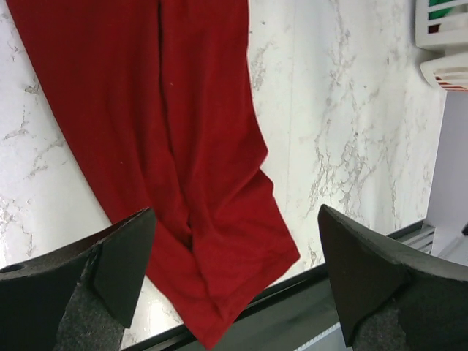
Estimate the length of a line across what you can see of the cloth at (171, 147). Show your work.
Real size ≈ 19.7 cm
Opposite edges: (88, 182), (253, 113)
Apparent size = √((253 - 88)² + (182 - 113)²) = 179 px
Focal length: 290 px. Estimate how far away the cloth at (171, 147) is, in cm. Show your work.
Depth = focal length × real size / apparent size = 290 × 19.7 / 179 = 31.9 cm
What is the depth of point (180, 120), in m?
0.297
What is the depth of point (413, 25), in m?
0.535
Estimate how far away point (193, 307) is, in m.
0.358
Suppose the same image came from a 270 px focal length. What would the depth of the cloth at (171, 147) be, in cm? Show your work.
Depth = focal length × real size / apparent size = 270 × 19.7 / 179 = 29.7 cm
